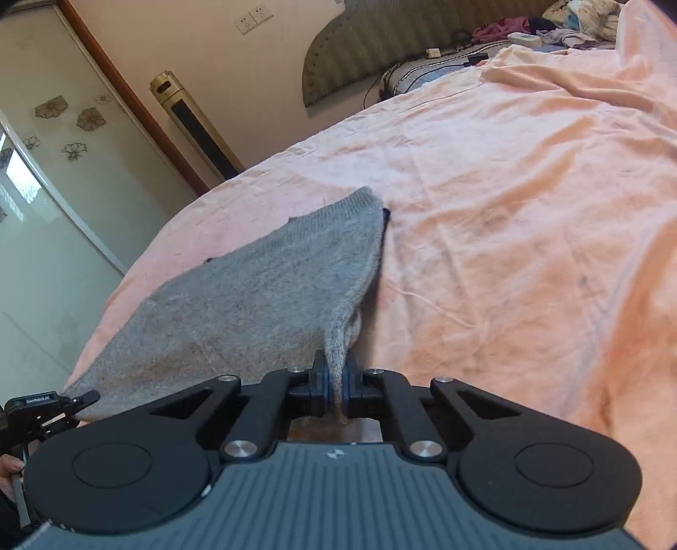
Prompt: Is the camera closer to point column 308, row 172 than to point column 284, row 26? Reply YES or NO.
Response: YES

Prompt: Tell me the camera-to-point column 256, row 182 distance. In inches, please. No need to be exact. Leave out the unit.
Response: 25

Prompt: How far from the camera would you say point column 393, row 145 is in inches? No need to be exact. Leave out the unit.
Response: 16

